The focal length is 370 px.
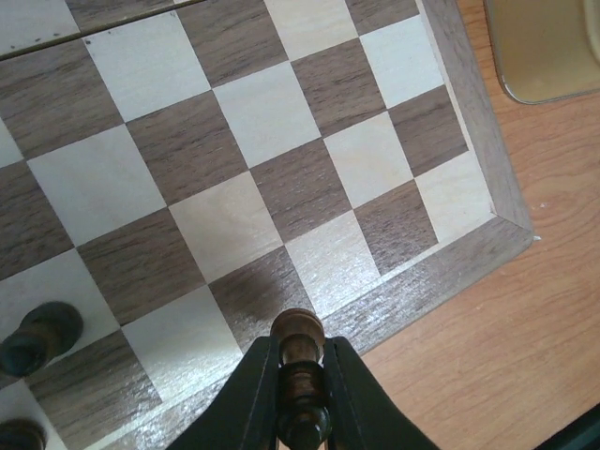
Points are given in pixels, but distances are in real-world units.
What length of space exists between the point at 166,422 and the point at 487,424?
170mm

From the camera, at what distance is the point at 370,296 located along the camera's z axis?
14.7 cm

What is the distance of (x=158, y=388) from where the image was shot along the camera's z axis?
12.3 centimetres

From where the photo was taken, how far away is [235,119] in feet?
0.419

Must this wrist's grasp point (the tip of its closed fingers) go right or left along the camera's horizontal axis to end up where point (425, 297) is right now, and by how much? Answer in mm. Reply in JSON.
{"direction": "right", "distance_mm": 53}

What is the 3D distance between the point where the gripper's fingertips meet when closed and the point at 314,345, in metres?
0.005

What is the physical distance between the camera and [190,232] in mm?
125

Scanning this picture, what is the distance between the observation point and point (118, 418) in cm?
12.0

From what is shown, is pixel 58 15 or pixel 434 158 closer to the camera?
pixel 58 15

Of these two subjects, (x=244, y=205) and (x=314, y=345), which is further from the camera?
(x=244, y=205)

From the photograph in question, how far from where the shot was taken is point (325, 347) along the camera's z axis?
0.272 ft

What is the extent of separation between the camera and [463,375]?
192 mm

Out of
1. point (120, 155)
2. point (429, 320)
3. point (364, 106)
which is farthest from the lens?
point (429, 320)

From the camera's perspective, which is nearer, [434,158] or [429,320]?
[434,158]

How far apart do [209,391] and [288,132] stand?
9.6 cm

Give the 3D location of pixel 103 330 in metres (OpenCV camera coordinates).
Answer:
(-0.062, 0.034, 0.117)

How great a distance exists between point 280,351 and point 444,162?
4.25 inches

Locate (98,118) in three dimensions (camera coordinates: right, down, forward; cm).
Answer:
(-6.3, -3.4, 11.5)

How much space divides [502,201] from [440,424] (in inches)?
4.64

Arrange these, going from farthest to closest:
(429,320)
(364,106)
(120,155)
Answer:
1. (429,320)
2. (364,106)
3. (120,155)

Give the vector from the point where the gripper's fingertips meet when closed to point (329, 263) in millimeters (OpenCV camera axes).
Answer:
(11, -20, 46)

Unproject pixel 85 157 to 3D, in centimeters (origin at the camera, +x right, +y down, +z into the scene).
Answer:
(-6.6, -2.2, 11.4)

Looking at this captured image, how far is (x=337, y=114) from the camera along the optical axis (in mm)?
139

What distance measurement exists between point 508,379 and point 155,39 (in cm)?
23.4

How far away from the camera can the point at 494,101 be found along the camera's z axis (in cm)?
19.3

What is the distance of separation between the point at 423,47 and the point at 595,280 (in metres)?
0.181

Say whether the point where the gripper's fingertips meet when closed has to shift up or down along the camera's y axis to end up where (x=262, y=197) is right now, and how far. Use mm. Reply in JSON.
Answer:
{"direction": "up", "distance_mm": 45}
